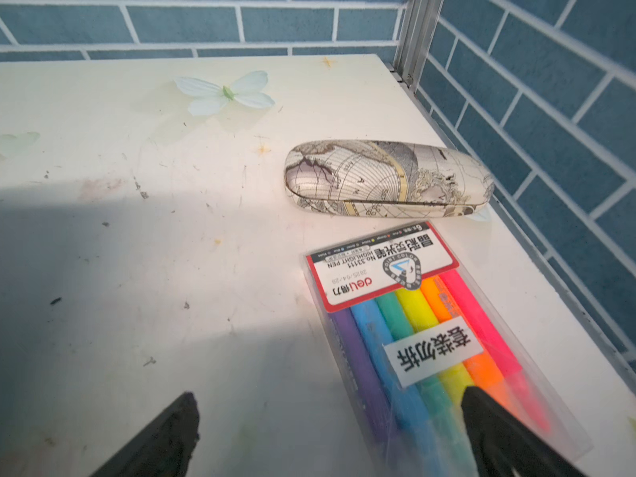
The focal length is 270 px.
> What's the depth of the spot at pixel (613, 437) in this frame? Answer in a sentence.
Looking through the camera, the spot at pixel (613, 437) is about 0.132 m away.
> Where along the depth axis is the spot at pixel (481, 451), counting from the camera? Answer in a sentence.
In this image, the depth of the spot at pixel (481, 451) is roughly 0.080 m.
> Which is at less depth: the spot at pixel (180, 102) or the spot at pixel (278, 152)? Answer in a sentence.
In this photo, of the spot at pixel (180, 102) and the spot at pixel (278, 152), the one closer to the camera is the spot at pixel (278, 152).
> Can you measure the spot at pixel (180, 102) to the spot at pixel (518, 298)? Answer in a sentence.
The direct distance between the spot at pixel (180, 102) and the spot at pixel (518, 298) works out to 0.344 m.
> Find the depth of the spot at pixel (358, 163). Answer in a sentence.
The distance between the camera and the spot at pixel (358, 163) comes out to 0.185 m.
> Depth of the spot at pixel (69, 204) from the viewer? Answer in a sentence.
The camera sees the spot at pixel (69, 204) at a depth of 0.200 m.
